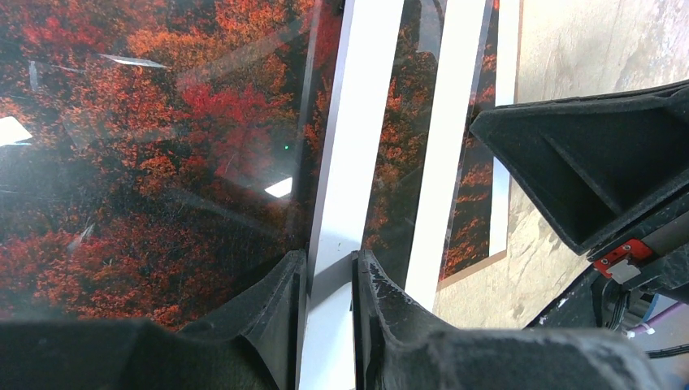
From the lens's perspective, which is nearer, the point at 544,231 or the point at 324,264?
the point at 324,264

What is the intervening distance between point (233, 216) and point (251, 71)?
54mm

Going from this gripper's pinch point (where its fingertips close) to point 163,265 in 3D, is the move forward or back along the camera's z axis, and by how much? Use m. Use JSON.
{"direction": "back", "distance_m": 0.023}

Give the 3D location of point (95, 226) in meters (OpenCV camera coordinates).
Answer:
(-0.082, 0.009, 0.111)

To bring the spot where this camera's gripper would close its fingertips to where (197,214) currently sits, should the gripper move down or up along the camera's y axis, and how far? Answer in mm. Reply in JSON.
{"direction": "up", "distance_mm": 19}

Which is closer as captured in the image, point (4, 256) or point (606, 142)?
point (4, 256)

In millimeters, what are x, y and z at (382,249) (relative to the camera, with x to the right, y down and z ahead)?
(17, 26, 180)

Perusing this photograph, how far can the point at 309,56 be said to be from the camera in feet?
0.440

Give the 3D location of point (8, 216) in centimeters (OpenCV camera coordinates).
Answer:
(-10.0, 0.5, 10.2)

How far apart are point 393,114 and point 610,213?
0.327 feet

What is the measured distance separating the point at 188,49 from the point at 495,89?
0.521ft

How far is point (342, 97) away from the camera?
0.143m

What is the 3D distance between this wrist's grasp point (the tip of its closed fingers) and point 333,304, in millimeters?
27

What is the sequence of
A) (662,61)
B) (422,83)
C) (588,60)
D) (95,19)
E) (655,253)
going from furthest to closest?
1. (662,61)
2. (588,60)
3. (422,83)
4. (655,253)
5. (95,19)

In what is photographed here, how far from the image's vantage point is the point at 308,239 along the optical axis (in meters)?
0.155

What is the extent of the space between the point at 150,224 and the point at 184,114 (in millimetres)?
39

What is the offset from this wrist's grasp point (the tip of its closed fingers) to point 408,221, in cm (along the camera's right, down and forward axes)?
(3.9, -1.3, 3.7)

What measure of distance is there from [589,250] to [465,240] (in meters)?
0.072

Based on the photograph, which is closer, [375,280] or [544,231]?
[375,280]

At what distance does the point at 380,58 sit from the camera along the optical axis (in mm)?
151

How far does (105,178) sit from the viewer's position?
11.0cm

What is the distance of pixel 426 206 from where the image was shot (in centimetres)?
19.0

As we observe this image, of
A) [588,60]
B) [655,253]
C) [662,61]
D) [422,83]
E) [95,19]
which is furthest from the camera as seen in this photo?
[662,61]

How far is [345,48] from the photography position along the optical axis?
14.0 centimetres

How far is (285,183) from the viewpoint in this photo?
0.466 feet

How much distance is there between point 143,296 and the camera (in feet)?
0.406

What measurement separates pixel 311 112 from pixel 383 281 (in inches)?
2.88
